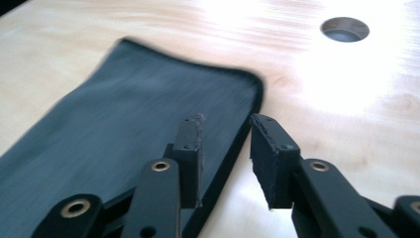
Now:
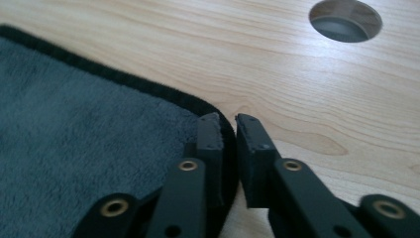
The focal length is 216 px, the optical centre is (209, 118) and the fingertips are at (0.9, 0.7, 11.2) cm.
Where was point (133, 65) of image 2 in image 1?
[207, 58]
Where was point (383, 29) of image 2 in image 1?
[371, 34]
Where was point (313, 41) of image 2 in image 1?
[325, 42]
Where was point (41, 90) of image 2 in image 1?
[145, 73]
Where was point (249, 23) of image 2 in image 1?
[280, 33]
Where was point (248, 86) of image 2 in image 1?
[282, 68]
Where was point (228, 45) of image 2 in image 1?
[267, 45]
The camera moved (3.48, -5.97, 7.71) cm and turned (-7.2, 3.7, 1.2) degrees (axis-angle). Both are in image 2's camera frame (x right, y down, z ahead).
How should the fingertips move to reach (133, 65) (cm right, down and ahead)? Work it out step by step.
Same point in image 1: (207, 58)
Lens distortion: small
Without the rotation = (207, 58) rotated by (7.2, -3.7, -1.2) degrees = (191, 28)
Parallax in x = 191 − 133 = 58 px
Pixels from centre = 191 − 209 = -18 px
Depth = (focal length × move right − pixels from centre × move ahead) ÷ parallax = (216 × 3.48 − (-18) × 7.71) ÷ 58 = (751.68 − (-138.78)) ÷ 58 = 890.46 ÷ 58 = 15.4 cm
Right of the camera = (x − centre x) × depth ÷ focal length = (133 − 209) × 15.4 ÷ 216 = -5.4 cm
Down from the camera = (y − centre y) × depth ÷ focal length = (65 − 118) × 15.4 ÷ 216 = -3.8 cm
Offset = (right, down, depth) − fingertips = (-5.4, -3.8, 15.4) − (0.9, 0.7, 11.2) = (-6.3, -4.5, 4.2) cm
Would the fingertips close on that exact spot? no
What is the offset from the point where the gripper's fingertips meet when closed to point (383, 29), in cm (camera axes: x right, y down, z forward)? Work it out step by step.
Same point in image 1: (371, 34)
Lens distortion: small
Without the rotation = (371, 34) rotated by (7.2, -3.7, -1.2) degrees = (357, 2)
Parallax in y = 2 − 29 = -27 px
Pixels from centre = 2 − 118 = -116 px
Depth = (focal length × move down − pixels from centre × move ahead) ÷ parallax = (216 × (-5.97) − (-116) × 7.71) ÷ (-27) = (-1289.52 − (-894.36)) ÷ (-27) = -395.16 ÷ (-27) = 14.6 cm
Right of the camera ≈ 11.9 cm
Down from the camera ≈ -6.2 cm
Offset = (right, down, depth) − fingertips = (11.9, -6.2, 14.6) − (0.9, 0.7, 11.2) = (11.0, -6.9, 3.4) cm
Would the fingertips close on that exact spot? no
